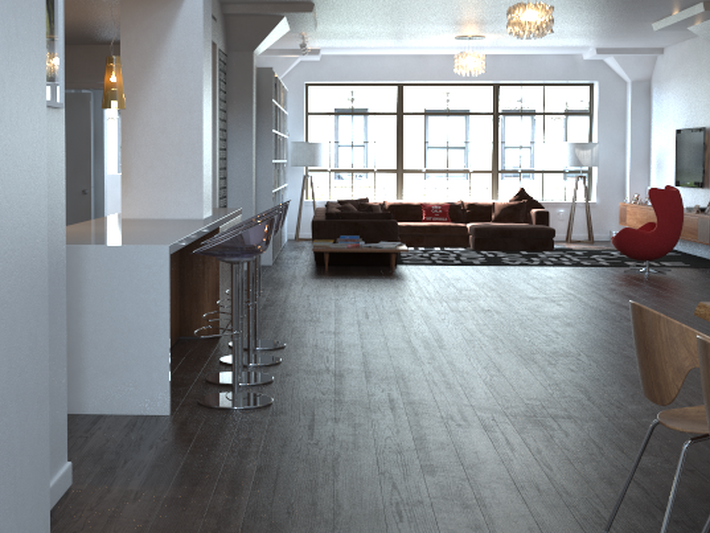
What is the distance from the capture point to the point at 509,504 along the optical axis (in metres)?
4.48

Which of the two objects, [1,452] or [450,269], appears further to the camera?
[450,269]

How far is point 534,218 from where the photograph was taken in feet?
57.6

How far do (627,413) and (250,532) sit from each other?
106 inches

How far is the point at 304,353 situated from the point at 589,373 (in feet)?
6.05

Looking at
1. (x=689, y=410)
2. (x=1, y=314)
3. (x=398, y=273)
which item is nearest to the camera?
(x=1, y=314)

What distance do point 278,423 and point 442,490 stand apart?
1.31 m

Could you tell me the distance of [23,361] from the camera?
355cm

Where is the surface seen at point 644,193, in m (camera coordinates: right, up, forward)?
(4.56, 1.16, 18.89)

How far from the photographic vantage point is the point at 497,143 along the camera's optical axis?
19.4 meters

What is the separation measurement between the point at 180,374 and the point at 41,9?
11.8ft

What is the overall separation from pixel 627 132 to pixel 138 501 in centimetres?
1576

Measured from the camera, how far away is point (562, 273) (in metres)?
13.7

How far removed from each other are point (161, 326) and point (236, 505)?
65.6 inches

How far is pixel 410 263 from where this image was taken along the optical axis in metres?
14.6

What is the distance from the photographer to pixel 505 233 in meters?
16.8

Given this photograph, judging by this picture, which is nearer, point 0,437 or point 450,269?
point 0,437

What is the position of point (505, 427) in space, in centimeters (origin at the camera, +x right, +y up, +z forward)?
(72, -78, 576)

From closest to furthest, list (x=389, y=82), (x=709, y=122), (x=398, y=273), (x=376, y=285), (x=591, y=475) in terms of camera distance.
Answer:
(x=591, y=475)
(x=376, y=285)
(x=398, y=273)
(x=709, y=122)
(x=389, y=82)

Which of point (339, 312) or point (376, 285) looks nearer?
point (339, 312)

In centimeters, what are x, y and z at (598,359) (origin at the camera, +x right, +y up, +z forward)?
(158, -60, 778)

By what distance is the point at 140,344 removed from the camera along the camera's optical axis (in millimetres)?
5858

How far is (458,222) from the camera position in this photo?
59.5ft
